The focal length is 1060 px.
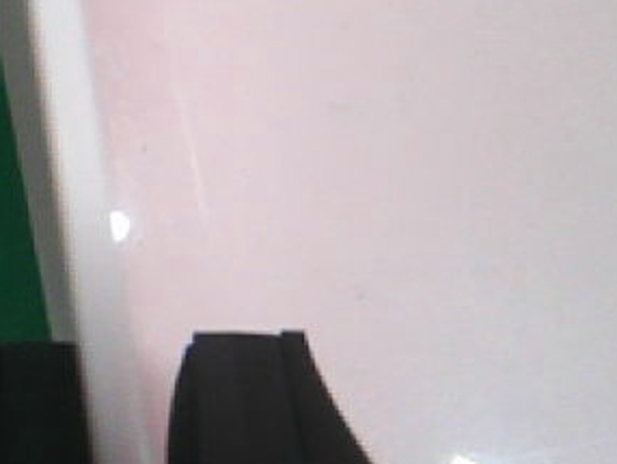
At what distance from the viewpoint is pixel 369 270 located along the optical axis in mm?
223

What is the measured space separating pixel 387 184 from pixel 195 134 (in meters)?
0.04

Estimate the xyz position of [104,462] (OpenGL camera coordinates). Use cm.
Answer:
(-1.7, -1.9, -8.9)

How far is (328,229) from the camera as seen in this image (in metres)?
0.22

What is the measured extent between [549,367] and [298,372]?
136 millimetres

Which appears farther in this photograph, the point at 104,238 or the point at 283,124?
the point at 283,124

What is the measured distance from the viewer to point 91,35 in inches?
7.84

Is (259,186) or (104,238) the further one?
(259,186)

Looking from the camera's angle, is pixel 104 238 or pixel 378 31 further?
pixel 378 31

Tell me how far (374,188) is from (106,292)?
0.13m

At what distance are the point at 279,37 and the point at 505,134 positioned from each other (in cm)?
5.1

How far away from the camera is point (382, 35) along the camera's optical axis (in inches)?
8.97

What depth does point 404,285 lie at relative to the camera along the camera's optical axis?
22.5cm

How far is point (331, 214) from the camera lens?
22.3 centimetres

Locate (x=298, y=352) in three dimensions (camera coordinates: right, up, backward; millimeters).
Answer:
(-1, -12, -107)

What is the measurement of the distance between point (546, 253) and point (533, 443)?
3.8 centimetres

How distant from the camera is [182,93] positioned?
0.22 metres

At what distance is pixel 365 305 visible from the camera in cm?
22.2

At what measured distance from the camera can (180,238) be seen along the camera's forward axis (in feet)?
0.70

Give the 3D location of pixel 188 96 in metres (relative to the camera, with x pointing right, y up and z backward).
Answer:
(-0.024, 0.028, -0.219)
